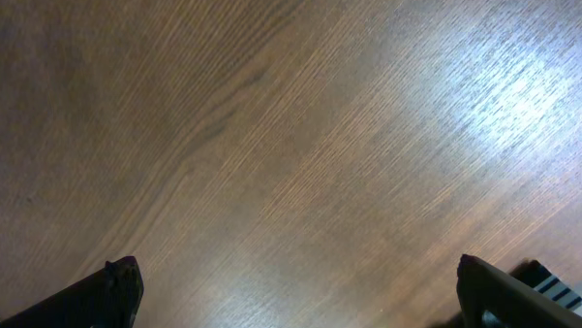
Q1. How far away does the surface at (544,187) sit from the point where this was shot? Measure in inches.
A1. About 10.9in.

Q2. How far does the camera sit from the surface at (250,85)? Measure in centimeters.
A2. Estimated at 23.4cm.

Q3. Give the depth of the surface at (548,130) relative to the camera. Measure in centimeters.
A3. Around 25.5cm.

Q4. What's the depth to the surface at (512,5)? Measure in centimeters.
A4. 21.7cm.

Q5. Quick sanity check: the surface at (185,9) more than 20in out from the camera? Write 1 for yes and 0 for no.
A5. 0

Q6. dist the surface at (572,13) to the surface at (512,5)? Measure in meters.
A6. Estimated: 0.045m.

